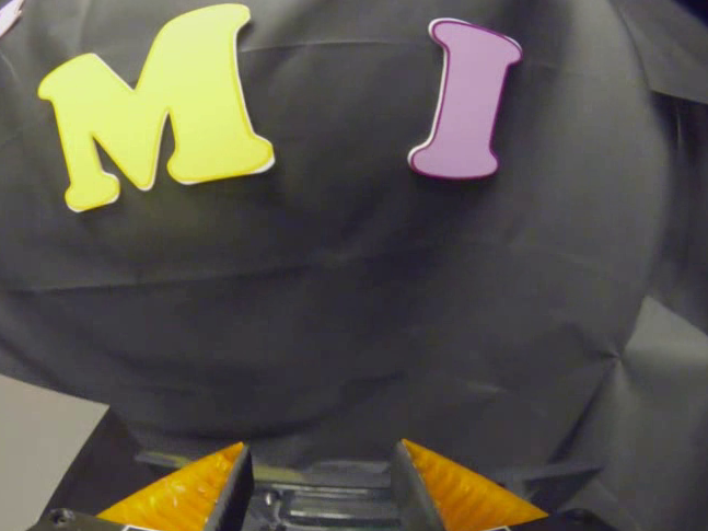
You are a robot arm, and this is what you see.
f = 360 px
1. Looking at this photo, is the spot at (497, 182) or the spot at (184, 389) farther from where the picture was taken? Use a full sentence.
Of the pair the spot at (497, 182) and the spot at (184, 389), the one farther out is the spot at (184, 389).
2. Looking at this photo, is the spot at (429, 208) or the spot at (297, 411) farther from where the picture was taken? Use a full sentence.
Of the pair the spot at (429, 208) and the spot at (297, 411), the one farther out is the spot at (297, 411).
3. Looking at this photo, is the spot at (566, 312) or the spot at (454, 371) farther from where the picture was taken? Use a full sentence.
Of the pair the spot at (566, 312) and the spot at (454, 371), the one farther out is the spot at (454, 371).
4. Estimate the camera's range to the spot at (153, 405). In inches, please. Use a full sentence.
The spot at (153, 405) appears at a camera distance of 29.4 inches.
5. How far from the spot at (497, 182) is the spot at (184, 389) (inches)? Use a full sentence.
The spot at (184, 389) and the spot at (497, 182) sit about 30.9 inches from each other.
